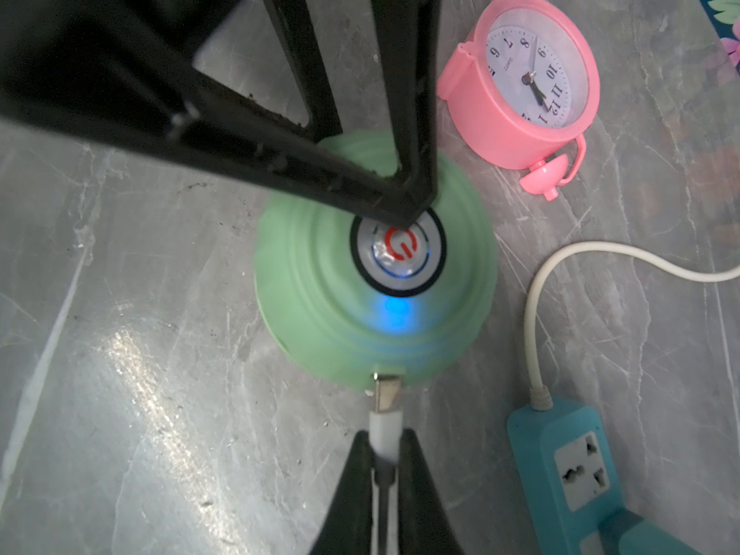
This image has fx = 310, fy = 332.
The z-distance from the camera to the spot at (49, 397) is 0.16 m.
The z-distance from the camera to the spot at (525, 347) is 0.22 m.
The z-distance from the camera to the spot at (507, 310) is 0.22 m.
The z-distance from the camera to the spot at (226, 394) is 0.17 m.
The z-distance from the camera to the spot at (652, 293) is 0.26 m.
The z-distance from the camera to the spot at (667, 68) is 0.30 m.
